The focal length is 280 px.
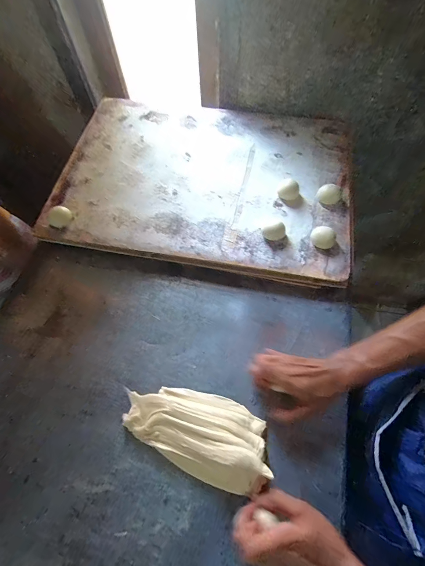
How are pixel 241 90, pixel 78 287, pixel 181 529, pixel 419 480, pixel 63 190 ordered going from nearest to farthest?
1. pixel 419 480
2. pixel 181 529
3. pixel 78 287
4. pixel 63 190
5. pixel 241 90

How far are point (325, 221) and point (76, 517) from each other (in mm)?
617

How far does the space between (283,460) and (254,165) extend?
0.550 metres

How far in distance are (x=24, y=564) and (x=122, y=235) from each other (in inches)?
19.46

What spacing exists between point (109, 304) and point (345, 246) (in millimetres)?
449

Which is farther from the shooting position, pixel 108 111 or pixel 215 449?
pixel 108 111

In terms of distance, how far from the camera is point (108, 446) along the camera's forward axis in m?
0.420

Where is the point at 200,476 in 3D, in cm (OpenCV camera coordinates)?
(-1.7, 26.9, 39.1)

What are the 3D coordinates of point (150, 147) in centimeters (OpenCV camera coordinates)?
(-14.2, -31.1, 64.7)

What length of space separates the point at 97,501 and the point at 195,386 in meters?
0.200

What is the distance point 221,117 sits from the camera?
2.267 ft

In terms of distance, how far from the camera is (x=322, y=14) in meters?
0.526

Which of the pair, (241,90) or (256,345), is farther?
(241,90)

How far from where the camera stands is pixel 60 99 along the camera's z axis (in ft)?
2.599

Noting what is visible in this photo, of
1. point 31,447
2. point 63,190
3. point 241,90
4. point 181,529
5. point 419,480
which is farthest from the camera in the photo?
point 241,90

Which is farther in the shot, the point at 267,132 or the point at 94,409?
the point at 267,132

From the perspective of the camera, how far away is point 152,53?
760 mm

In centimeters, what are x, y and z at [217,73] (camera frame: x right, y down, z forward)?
(1.2, -50.2, 67.3)

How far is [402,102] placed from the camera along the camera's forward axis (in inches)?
24.85

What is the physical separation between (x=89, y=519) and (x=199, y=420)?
191 mm

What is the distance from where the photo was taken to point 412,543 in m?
0.321

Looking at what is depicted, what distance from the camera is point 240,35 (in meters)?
0.595

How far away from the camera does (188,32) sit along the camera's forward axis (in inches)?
27.20
